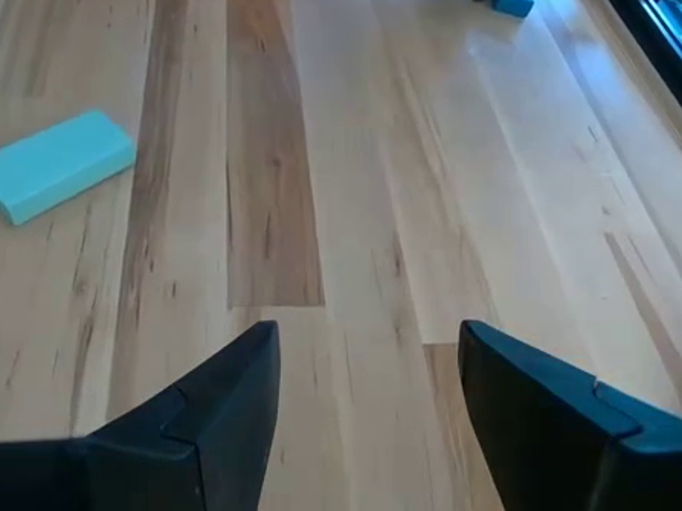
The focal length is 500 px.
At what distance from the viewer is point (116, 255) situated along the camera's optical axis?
0.211 m

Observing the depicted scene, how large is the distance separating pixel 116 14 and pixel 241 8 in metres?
0.079

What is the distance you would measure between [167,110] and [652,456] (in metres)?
0.264

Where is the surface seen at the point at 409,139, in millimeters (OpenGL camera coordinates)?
(41, 70, -300)

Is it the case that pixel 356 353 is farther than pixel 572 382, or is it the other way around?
pixel 356 353

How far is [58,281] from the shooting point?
0.199 meters

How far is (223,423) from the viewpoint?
2.65 inches

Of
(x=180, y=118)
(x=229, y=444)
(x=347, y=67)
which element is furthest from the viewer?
(x=347, y=67)

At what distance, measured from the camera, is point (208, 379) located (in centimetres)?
7.6

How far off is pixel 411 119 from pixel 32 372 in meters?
0.242

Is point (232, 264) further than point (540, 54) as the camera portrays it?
No

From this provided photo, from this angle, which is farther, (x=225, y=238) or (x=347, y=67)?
(x=347, y=67)

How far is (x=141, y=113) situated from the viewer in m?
0.257

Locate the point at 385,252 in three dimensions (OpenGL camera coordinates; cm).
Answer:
(2.2, 0.2, -25.0)

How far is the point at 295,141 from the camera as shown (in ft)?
0.902

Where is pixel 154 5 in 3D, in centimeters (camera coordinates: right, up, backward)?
(-11.6, 15.6, -30.5)

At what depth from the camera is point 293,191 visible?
0.840 feet

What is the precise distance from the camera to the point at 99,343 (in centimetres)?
19.0

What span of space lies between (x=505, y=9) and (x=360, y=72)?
0.175 metres

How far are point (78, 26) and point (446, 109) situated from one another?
0.227 m

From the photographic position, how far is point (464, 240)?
0.882 feet

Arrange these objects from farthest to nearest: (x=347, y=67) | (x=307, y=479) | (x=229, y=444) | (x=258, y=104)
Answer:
(x=347, y=67) → (x=258, y=104) → (x=307, y=479) → (x=229, y=444)

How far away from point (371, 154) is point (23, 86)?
0.185 meters
